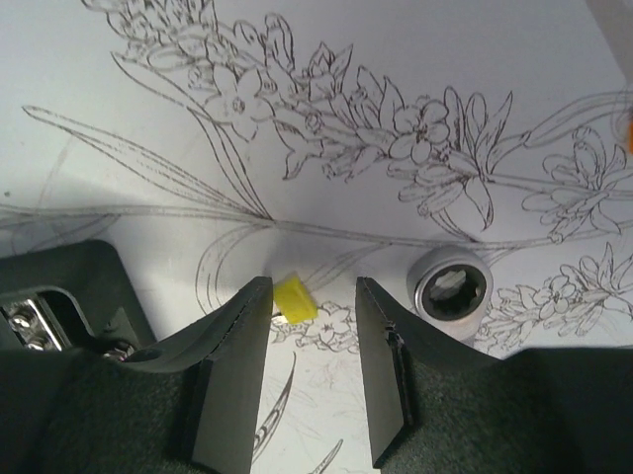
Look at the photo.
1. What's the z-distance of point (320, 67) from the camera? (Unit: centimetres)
12.2 centimeters
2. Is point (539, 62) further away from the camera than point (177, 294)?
No
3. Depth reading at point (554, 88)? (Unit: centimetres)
13.3 centimeters
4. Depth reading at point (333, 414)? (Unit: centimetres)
18.6 centimeters
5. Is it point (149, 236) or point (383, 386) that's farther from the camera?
Point (149, 236)
